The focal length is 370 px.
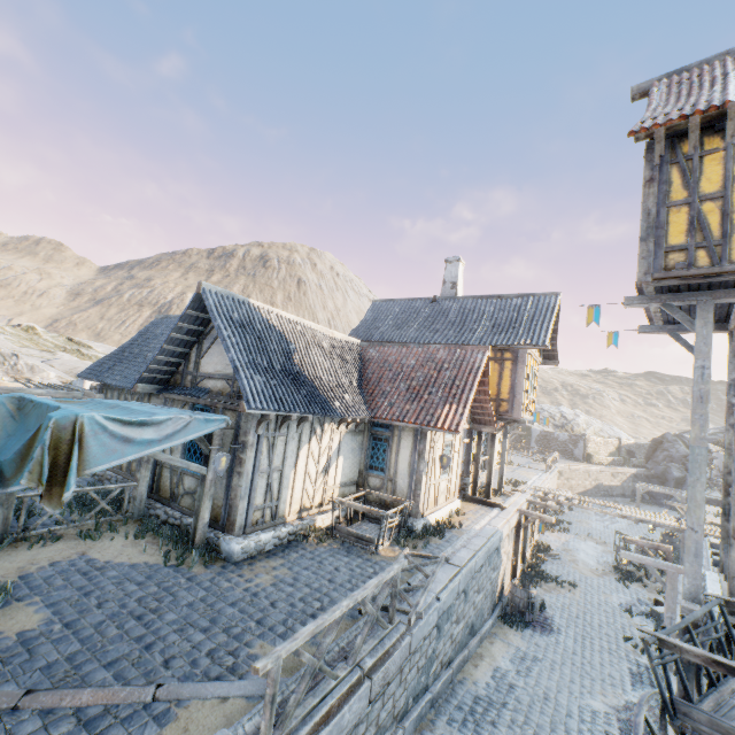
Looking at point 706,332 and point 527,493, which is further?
point 527,493

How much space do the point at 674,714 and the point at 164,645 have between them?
23.1 feet

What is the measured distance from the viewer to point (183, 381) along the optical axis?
10.8 meters

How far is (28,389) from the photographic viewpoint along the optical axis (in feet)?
35.9

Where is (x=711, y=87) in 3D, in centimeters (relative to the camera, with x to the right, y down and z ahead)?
(715, -582, 764)

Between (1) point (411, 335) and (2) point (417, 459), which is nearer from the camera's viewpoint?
(2) point (417, 459)

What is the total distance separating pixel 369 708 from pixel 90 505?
8735mm

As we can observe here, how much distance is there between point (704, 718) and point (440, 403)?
8286mm

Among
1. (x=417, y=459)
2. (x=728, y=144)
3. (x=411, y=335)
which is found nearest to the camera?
(x=728, y=144)

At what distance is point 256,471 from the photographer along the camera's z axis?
352 inches

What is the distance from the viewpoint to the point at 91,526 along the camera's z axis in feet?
29.7

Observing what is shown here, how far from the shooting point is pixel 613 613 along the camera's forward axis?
14.7 meters

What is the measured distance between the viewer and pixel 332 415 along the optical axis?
10516 millimetres

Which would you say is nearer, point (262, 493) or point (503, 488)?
point (262, 493)

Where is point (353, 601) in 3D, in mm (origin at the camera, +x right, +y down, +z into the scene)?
(-200, 3254, 5117)

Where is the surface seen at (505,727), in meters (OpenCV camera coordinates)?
(2.83, 7.36, 7.52)

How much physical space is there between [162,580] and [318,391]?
5743mm

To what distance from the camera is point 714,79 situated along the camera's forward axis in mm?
7809

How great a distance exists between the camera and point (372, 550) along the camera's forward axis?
31.0 ft

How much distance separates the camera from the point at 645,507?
37.4 meters

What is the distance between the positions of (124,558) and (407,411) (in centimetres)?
822

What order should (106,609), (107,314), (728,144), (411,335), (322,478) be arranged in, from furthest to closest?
(107,314) > (411,335) > (322,478) > (728,144) > (106,609)

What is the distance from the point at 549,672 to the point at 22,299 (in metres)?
99.1
